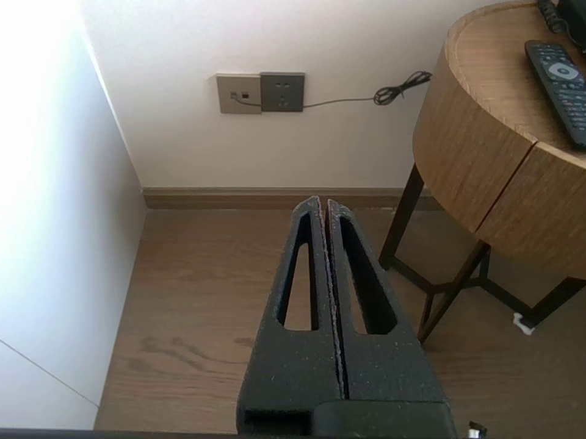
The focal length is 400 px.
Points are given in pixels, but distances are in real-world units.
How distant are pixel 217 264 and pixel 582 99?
31.33 inches

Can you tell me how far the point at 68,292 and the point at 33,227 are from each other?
156 mm

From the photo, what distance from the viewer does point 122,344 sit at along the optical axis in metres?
0.862

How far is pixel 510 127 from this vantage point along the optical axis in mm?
405

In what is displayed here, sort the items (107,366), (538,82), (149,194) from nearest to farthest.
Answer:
(538,82) → (107,366) → (149,194)

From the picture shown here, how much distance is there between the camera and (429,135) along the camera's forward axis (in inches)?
21.41

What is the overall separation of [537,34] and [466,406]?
674mm

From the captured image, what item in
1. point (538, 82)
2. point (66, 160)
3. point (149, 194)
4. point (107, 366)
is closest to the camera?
point (538, 82)

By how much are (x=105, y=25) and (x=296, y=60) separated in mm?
340

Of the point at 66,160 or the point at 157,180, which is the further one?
the point at 157,180

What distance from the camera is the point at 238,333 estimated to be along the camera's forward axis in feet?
2.893

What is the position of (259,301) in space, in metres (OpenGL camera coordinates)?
(-0.080, -0.193, -0.937)

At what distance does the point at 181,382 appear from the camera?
81.4 cm

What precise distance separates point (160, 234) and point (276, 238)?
12.11 inches

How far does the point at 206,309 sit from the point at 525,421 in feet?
2.290

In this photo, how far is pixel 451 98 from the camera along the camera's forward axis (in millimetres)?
475

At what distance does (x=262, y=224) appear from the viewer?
107.6 centimetres

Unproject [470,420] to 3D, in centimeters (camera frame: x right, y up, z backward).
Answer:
(35.1, -39.8, -77.9)

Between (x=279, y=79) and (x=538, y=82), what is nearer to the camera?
(x=538, y=82)

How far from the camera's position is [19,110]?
1.762ft

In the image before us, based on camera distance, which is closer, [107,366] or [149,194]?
[107,366]

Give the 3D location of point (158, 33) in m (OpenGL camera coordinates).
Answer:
(-0.238, 0.330, -0.705)

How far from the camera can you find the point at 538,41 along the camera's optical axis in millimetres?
499
